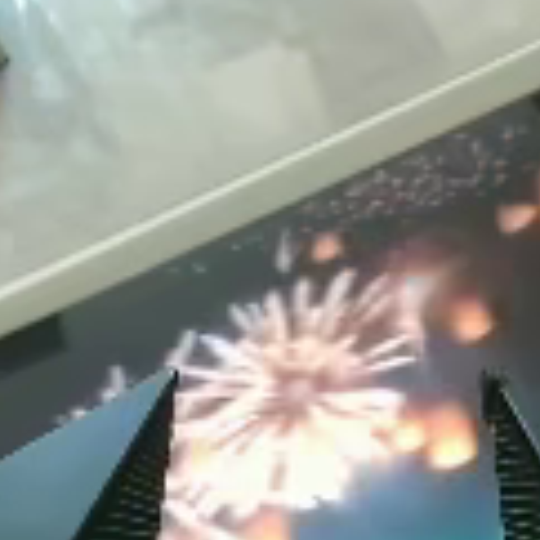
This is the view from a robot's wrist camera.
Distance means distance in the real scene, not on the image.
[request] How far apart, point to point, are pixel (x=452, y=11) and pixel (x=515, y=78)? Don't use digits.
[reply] One hundred seventy-two centimetres
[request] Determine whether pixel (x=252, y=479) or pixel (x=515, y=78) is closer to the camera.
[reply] Pixel (x=252, y=479)
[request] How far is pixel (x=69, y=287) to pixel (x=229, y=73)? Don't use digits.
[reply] One hundred eighty-seven centimetres
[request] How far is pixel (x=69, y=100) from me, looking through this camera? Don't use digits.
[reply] Three hundred fifteen centimetres
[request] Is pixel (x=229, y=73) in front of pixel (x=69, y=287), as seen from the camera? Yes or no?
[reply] No
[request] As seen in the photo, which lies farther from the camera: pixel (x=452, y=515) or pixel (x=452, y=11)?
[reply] Pixel (x=452, y=11)
